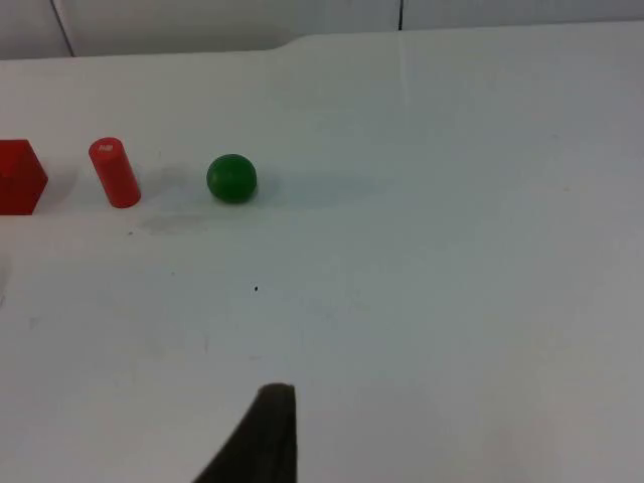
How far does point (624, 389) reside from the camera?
42.0 cm

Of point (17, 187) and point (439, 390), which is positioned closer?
point (439, 390)

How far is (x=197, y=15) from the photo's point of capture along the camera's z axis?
710 mm

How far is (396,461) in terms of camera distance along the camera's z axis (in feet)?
1.294

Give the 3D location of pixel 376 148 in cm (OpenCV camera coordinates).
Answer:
(5.4, -10.8, 59.5)

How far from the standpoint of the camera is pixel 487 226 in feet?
1.716

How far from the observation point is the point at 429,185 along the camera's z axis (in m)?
0.558

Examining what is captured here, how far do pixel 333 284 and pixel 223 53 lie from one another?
14.27 inches

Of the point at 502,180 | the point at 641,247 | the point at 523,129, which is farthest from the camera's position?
the point at 523,129

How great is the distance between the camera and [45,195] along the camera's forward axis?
56.9 centimetres

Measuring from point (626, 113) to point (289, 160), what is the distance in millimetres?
337

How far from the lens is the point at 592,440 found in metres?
0.398

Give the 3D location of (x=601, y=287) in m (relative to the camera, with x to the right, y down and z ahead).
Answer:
(0.216, 0.022, 0.477)

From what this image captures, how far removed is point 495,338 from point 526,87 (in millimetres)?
322

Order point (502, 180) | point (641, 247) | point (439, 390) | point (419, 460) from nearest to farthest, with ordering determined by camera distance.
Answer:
1. point (419, 460)
2. point (439, 390)
3. point (641, 247)
4. point (502, 180)

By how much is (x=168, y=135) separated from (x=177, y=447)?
333 mm

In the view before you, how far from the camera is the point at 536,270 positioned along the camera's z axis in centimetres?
49.1

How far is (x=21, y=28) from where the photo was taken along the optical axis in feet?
2.372

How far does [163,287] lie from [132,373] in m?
0.079

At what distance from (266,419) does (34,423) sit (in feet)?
1.257

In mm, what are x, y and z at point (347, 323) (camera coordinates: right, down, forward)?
(20, 49, 465)

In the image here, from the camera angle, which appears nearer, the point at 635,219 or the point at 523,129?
the point at 635,219

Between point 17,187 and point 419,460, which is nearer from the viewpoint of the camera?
point 419,460
